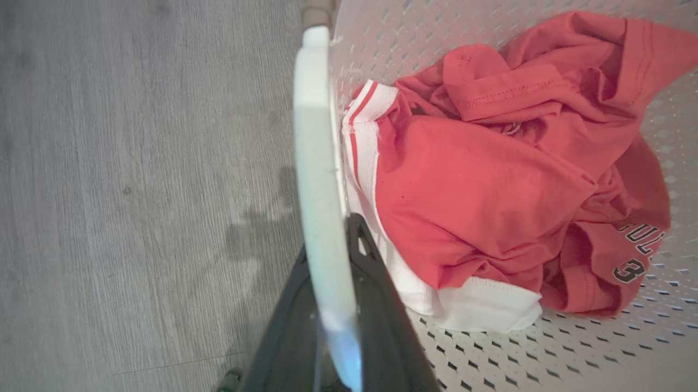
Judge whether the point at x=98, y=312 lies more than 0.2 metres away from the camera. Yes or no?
Yes.
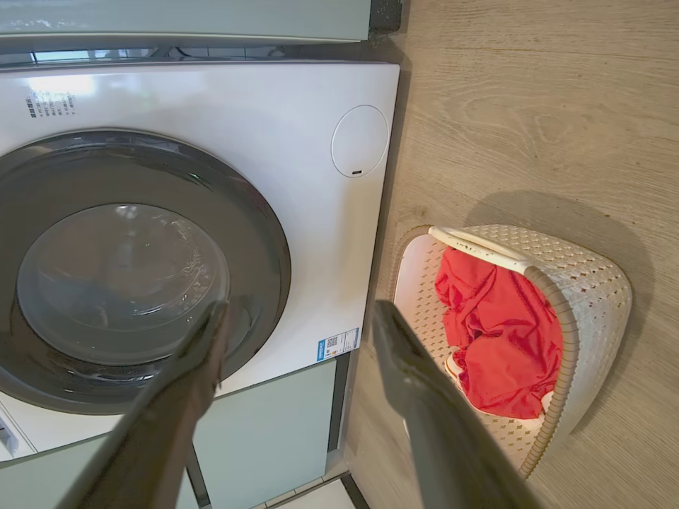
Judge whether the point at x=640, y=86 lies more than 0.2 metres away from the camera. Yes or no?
Yes.
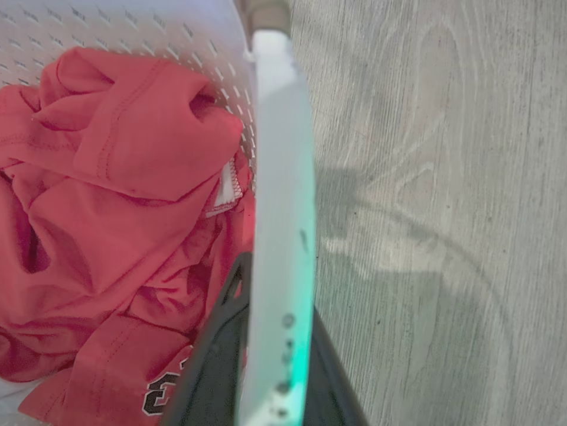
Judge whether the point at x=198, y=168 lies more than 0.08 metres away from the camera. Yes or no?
Yes.
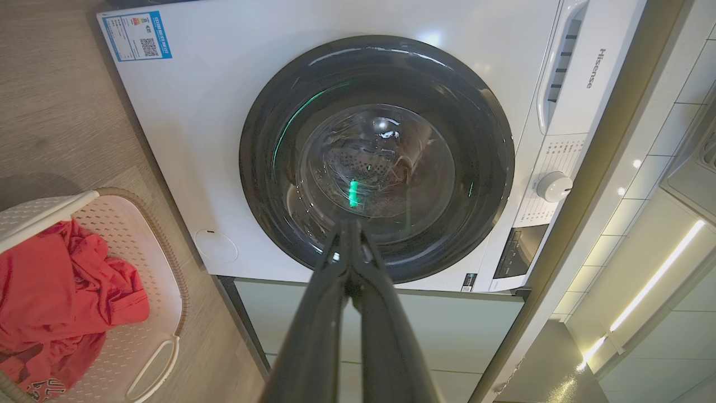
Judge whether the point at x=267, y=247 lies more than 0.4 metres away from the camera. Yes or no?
Yes.
